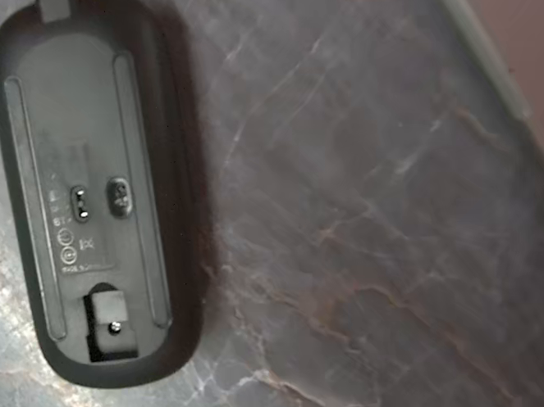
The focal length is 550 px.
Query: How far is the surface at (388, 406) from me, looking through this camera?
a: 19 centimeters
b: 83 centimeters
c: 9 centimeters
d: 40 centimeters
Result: a
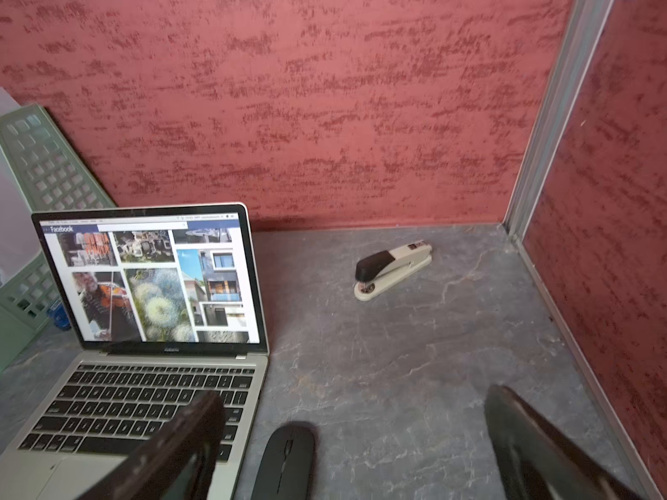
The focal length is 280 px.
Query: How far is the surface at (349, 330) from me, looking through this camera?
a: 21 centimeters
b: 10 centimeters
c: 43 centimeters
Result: c
